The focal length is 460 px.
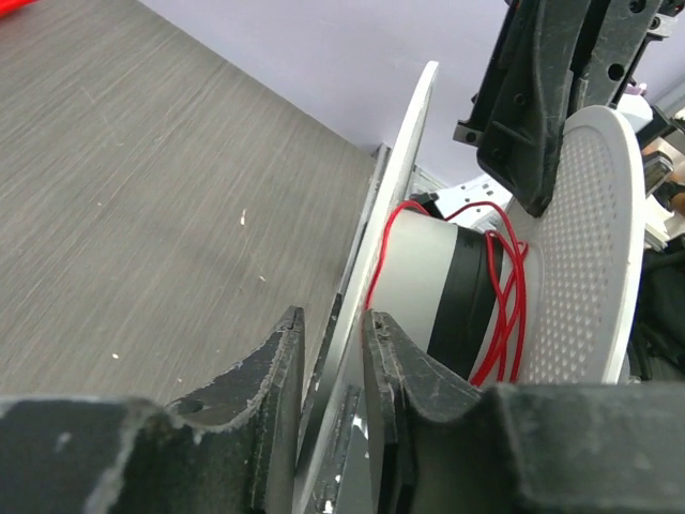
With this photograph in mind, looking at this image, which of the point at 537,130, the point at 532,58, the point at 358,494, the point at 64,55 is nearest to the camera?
the point at 537,130

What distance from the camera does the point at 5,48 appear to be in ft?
1.778

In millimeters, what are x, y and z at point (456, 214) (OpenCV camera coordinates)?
(133, -49, 537)

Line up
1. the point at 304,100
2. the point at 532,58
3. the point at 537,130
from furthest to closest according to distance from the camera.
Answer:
1. the point at 304,100
2. the point at 532,58
3. the point at 537,130

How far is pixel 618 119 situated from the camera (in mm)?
161

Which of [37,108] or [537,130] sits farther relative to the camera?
[37,108]

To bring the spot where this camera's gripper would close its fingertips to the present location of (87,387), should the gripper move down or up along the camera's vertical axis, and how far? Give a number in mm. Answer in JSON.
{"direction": "down", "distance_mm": 94}

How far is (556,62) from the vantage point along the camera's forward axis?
21.5 cm

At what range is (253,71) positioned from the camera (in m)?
0.791

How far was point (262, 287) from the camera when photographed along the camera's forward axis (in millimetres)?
553

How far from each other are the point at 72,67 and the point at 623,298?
66.3 cm

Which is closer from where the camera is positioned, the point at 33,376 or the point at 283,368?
the point at 283,368

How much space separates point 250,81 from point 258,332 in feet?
1.463

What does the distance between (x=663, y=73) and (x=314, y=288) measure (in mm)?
588

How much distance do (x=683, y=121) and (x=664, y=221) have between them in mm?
618

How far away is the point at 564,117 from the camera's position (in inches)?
8.08

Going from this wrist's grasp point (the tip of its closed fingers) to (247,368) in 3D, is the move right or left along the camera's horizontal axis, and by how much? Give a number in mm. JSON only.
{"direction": "left", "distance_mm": 18}

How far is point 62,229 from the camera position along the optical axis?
1.519ft

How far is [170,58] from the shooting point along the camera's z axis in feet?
2.248

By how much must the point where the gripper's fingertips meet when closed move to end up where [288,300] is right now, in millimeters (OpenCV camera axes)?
(-65, 34, 416)

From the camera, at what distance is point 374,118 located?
80.9cm

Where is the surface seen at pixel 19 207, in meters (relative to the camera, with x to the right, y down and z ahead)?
(-0.315, -0.049, 0.453)

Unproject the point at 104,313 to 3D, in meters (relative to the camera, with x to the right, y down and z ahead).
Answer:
(-0.227, 0.054, 0.441)

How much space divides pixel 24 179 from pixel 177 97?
0.810ft

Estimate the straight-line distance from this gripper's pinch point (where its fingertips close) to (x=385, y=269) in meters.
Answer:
0.048

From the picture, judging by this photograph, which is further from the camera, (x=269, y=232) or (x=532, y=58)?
(x=269, y=232)

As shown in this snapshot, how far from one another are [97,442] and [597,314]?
141 millimetres
